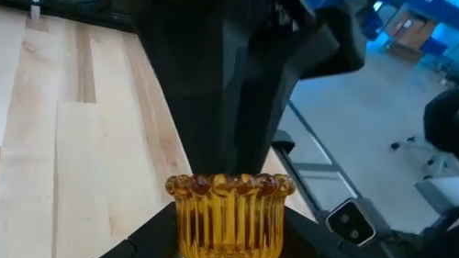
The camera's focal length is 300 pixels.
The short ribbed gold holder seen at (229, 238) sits 0.026m from the gripper's fingertips.
